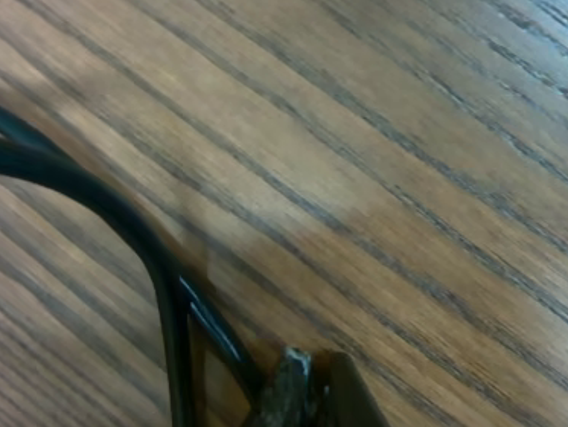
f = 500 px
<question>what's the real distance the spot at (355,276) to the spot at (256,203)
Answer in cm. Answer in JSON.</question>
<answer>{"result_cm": 2.4}</answer>
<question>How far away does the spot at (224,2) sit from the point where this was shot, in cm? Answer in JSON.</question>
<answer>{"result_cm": 9.6}</answer>
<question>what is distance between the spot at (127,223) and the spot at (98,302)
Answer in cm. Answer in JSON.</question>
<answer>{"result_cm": 2.1}</answer>
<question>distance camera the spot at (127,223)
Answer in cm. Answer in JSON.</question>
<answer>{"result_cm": 10.0}</answer>
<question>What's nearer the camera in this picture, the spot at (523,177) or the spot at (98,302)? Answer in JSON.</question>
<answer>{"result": "spot at (523,177)"}</answer>
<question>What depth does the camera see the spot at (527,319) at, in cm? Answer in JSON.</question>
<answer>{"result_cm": 8.8}</answer>
